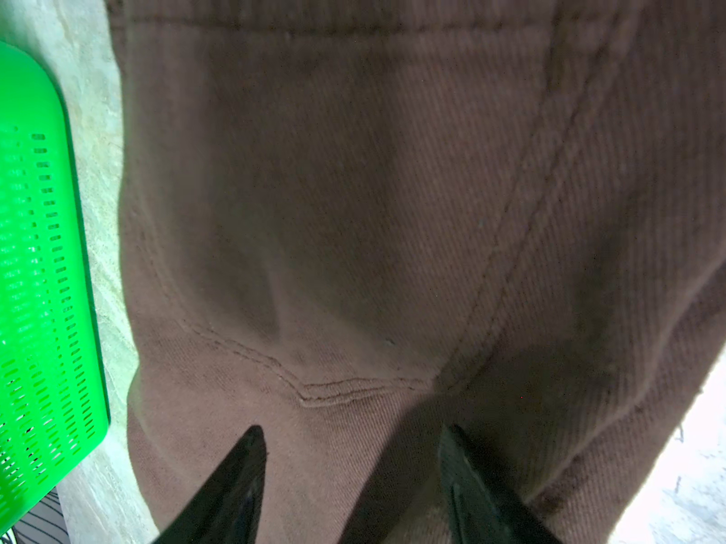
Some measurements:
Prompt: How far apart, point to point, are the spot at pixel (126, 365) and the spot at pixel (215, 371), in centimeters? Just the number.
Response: 16

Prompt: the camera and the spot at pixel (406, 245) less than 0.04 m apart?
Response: No

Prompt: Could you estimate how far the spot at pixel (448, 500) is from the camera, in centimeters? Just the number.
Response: 9

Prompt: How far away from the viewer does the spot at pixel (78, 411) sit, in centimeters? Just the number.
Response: 24

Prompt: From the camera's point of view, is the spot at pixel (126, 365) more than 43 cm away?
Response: No

